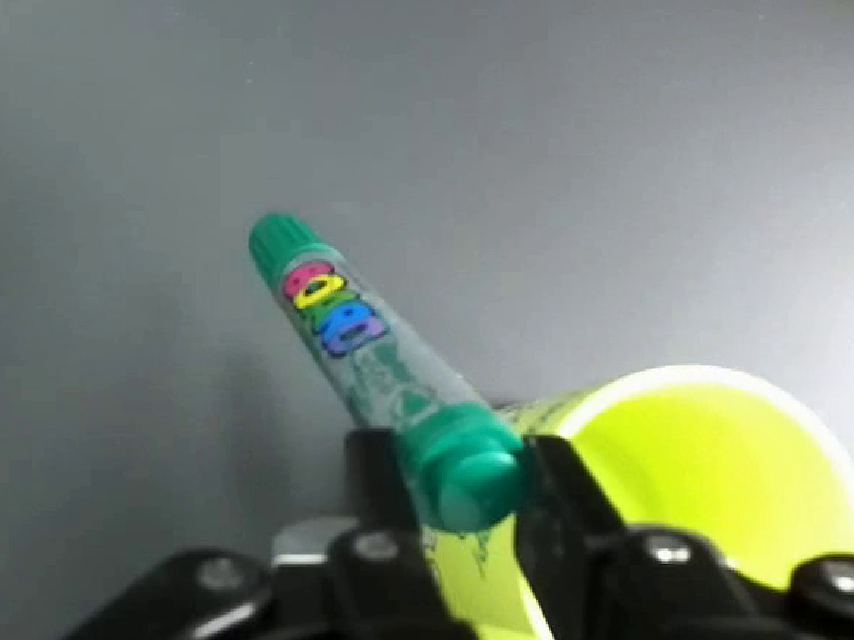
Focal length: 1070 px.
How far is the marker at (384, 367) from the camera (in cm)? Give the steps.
True size: about 1.8 cm
Opposite edges: (341, 398), (422, 341)
Apparent size = sqrt((422 - 341)^2 + (398 - 341)^2) = 99 px
Distance = focal length * true size / apparent size = 1070 * 1.8 / 99 = 19.5 cm
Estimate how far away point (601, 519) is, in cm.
13.8
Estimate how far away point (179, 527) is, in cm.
32.6
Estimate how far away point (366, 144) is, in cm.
34.7
